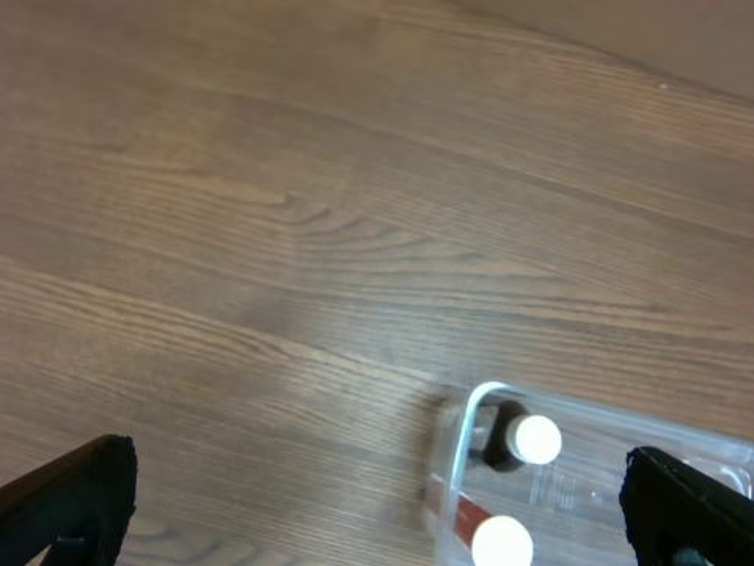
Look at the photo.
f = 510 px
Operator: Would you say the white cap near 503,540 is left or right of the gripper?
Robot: right
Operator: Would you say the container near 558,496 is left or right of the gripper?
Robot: right
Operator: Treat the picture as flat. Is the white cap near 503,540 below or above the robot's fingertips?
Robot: below
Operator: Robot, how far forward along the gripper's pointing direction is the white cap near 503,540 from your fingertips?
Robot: 11.6 cm
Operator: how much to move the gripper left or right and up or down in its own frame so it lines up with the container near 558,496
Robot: right 15.4 cm, down 28.0 cm
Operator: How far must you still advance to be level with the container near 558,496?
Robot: 23.8 cm
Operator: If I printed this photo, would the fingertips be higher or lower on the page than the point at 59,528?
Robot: higher
